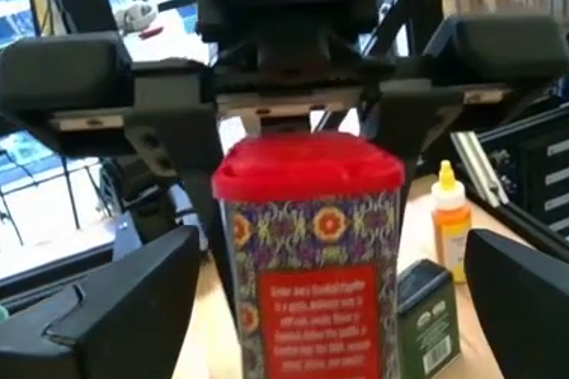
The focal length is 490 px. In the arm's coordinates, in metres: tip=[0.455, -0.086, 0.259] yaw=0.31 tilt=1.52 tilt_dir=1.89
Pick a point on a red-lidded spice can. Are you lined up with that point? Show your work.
Red-lidded spice can: at (308, 271)
Where the gripper would land if it went straight down: (345, 320)
Offset right in the picture ≈ -0.007 m
Offset up in the picture ≈ 0.004 m
Picture right, in the arm's axes = (cos(yaw), sin(yaw)) = (cos(0.31), sin(0.31)) = (0.952, 0.305)
Picture up, in the arm's axes = (-sin(yaw), cos(yaw)) = (-0.305, 0.952)
Move = offset right × picture right + offset up × picture up = -0.007 × (0.952, 0.305) + 0.004 × (-0.305, 0.952) = (-0.008, 0.002) m
New position = tip + move = (0.455, -0.086) + (-0.008, 0.002) = (0.447, -0.084) m
Distance to move = √((-0.008)² + 0.002²) = 0.008 m
Lined up (within 0.02 m)? 0.008 < 0.02, so yes
